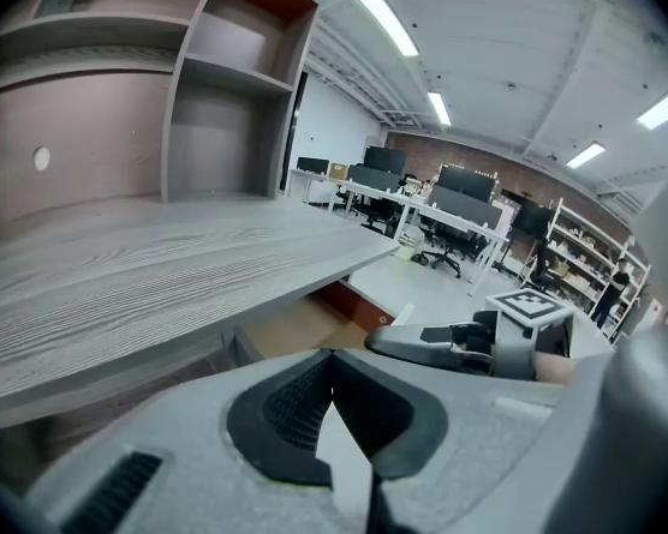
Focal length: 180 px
From the lens, the drawer @ <306, 325> is about 11.0 in away.
Of the point at <376, 157> and the point at <347, 114>, nearest the camera position is the point at <376, 157>.
When the point at <278, 375> and the point at <170, 228> are compared by distance to the camera, the closer is the point at <278, 375>.
